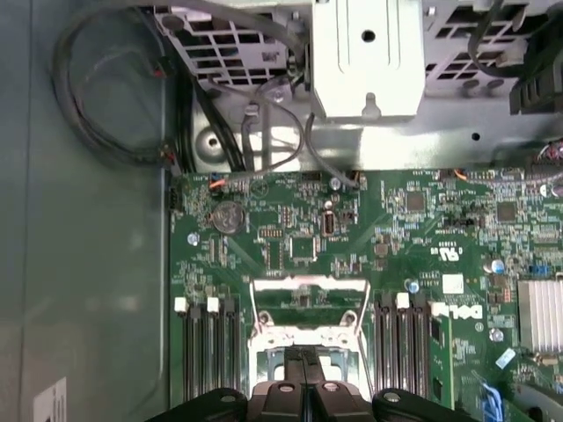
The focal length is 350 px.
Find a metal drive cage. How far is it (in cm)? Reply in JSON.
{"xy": [365, 57], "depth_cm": 15.0}
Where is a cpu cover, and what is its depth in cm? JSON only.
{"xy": [309, 282], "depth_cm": 22.6}
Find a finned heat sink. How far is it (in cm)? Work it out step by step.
Position in the image: (542, 311)
Endpoints: (540, 280), (540, 352)
Span in pixels = 352 - 280 = 72 px
Actual span: about 4.4 cm
Depth = focal length * actual span / span in pixels = 350 * 4.4 / 72 = 21.4 cm
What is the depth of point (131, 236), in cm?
18.6
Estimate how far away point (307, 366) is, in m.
0.135
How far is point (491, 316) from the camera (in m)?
0.221
